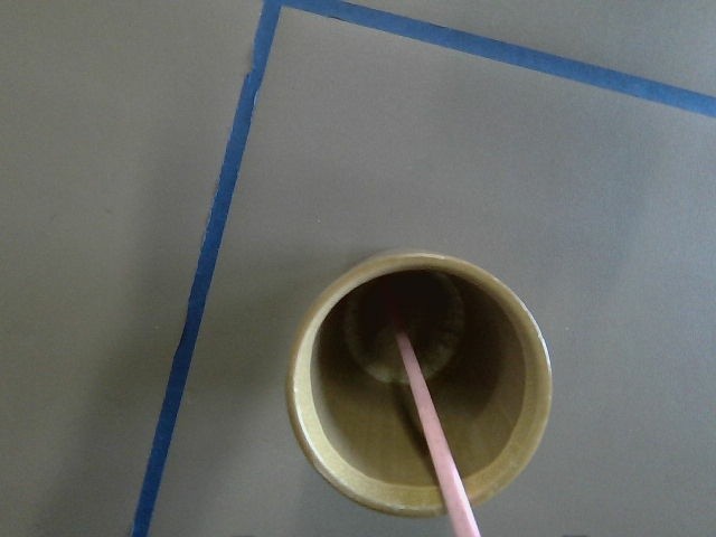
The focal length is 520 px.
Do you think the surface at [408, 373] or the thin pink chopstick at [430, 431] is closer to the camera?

The thin pink chopstick at [430, 431]

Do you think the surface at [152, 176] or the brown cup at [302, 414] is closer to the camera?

The brown cup at [302, 414]

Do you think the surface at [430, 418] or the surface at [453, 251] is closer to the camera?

The surface at [430, 418]

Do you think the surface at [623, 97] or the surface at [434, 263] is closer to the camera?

The surface at [434, 263]

